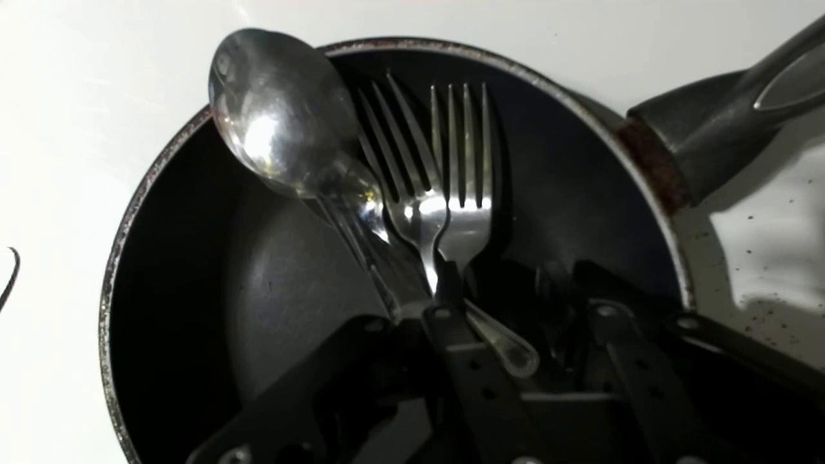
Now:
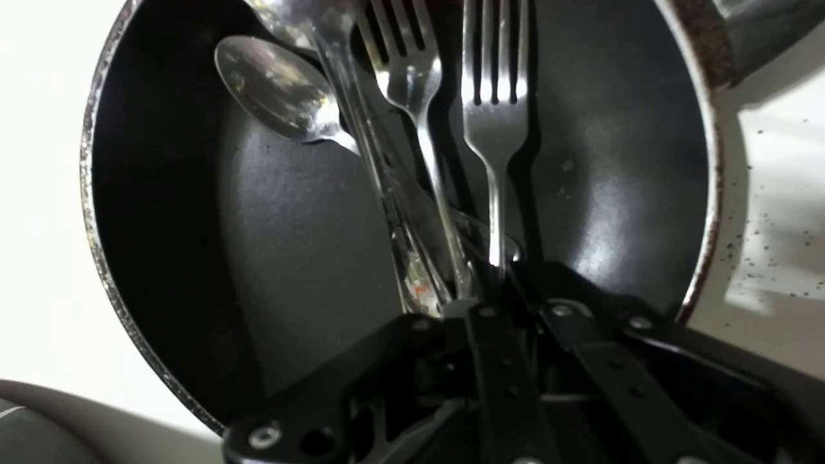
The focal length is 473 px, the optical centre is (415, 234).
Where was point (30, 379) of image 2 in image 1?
out of view
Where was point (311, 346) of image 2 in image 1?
out of view
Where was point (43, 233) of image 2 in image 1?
[89, 406]
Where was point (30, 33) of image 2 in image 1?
[72, 227]
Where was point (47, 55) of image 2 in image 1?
[87, 244]
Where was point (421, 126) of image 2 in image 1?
[427, 256]
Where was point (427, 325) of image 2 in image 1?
on the gripper
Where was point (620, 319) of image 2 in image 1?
on the gripper
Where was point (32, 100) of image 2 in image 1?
[75, 285]
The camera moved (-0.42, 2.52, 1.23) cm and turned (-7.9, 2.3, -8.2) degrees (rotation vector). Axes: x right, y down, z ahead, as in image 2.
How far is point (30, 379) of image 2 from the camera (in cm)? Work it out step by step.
In image 1: out of view, so can't triangulate
Depth ≈ 20.1 cm
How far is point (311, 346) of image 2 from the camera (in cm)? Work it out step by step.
In image 1: out of view, so can't triangulate
Depth ≈ 19.8 cm
